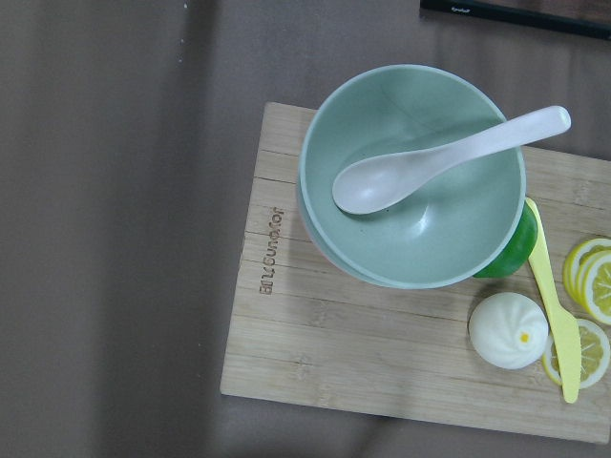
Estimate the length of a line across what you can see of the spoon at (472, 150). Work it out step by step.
Physical span ≈ 15.1 cm
Opposite edges: (333, 197), (570, 118)
Apparent span = √((570 − 333)² + (197 − 118)²) = 250 px
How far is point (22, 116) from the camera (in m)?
0.361
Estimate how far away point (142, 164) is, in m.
0.364
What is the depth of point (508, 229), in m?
0.261
